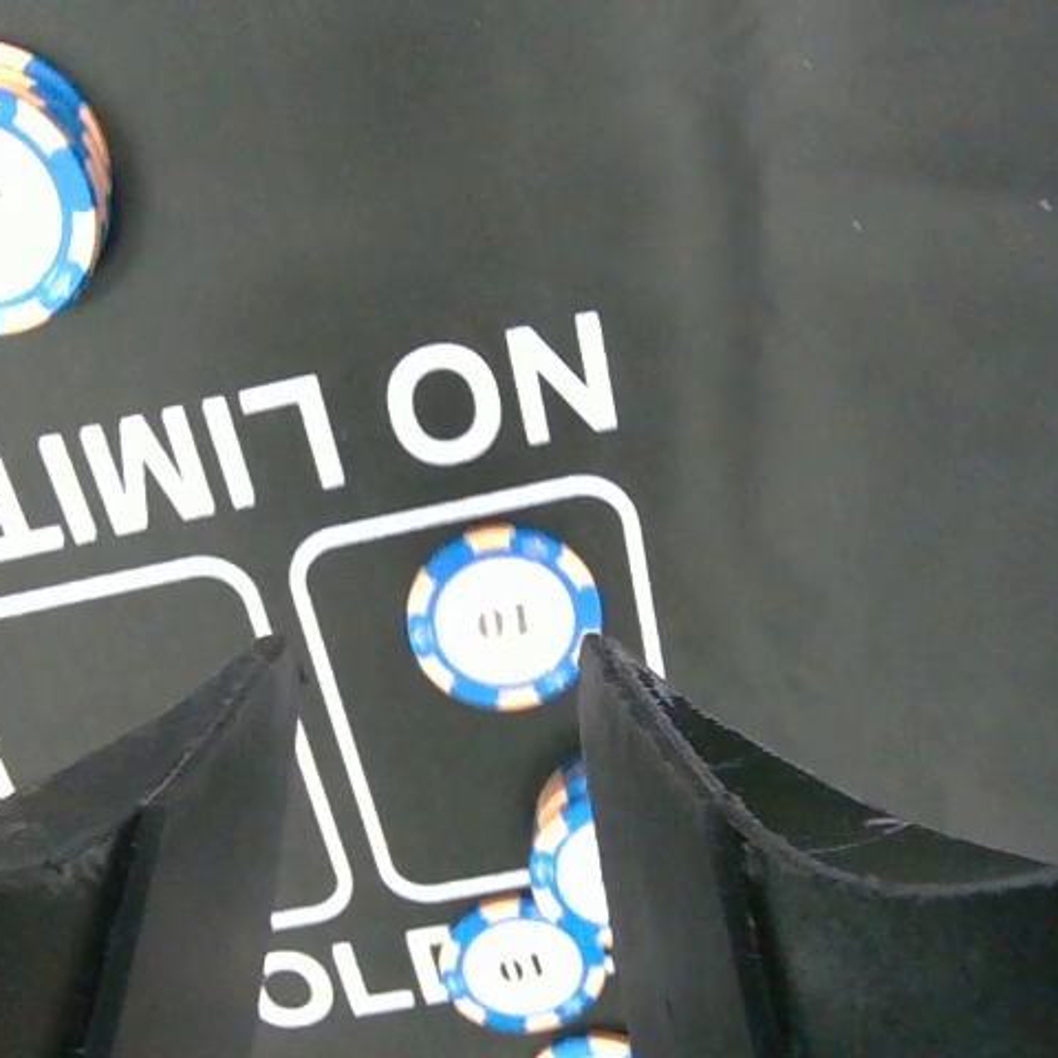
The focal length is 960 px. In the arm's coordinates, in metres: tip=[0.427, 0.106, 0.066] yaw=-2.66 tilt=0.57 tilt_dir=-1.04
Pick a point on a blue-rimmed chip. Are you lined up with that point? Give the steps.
Blue-rimmed chip: pixel (501, 596)
Where the gripper would land: (442, 612)
Error right in the image ≈ 0.012 m
Error up in the image ≈ 0.004 m
Image right, in the arm's axes = (cos(yaw), sin(yaw)) = (cos(-2.66), sin(-2.66)) = (-0.886, -0.463)
Image up, in the arm's axes = (-sin(yaw), cos(yaw)) = (0.463, -0.886)
Move = error right × image right + error up × image up = 0.012 × (-0.886, -0.463) + 0.004 × (0.463, -0.886) = (-0.009, -0.009) m
Target = tip + move = (0.427, 0.106) + (-0.009, -0.009) = (0.418, 0.097) m
Distance to move = √((-0.009)² + (-0.009)²) = 0.013 m
Lined up (within 0.02 m)? 0.013 < 0.02, so yes
